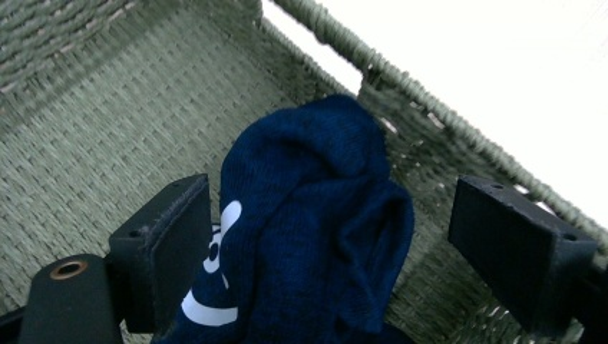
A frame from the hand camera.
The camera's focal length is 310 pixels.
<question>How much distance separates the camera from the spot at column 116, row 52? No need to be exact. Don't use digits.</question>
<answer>twenty-seven centimetres</answer>
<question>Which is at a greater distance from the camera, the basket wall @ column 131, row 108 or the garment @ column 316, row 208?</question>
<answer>the basket wall</answer>
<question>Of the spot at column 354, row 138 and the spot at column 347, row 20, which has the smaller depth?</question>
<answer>the spot at column 354, row 138</answer>
